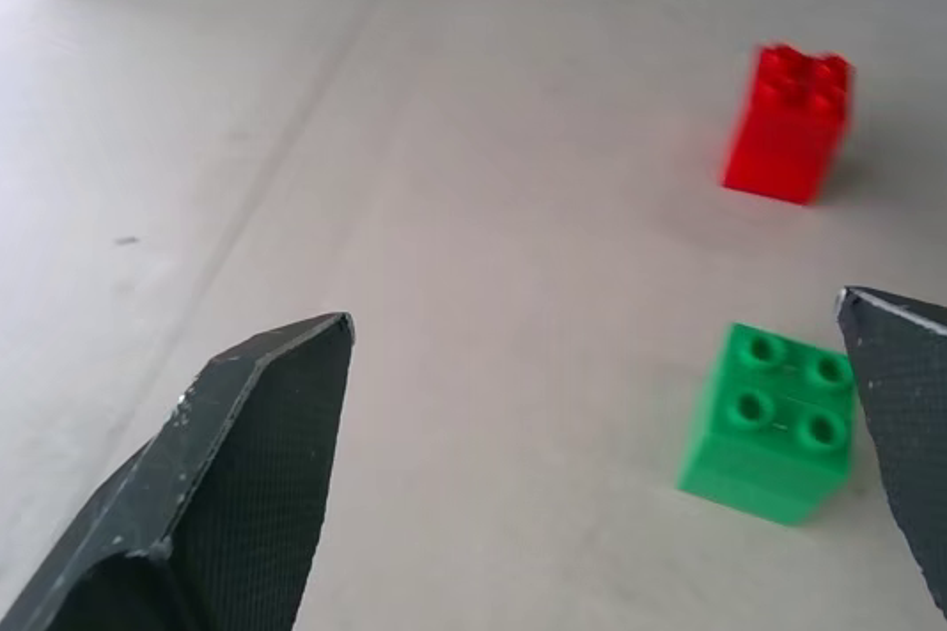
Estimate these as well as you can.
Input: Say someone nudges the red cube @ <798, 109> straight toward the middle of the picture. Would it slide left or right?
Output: left
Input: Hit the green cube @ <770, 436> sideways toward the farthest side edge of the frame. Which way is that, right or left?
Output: left
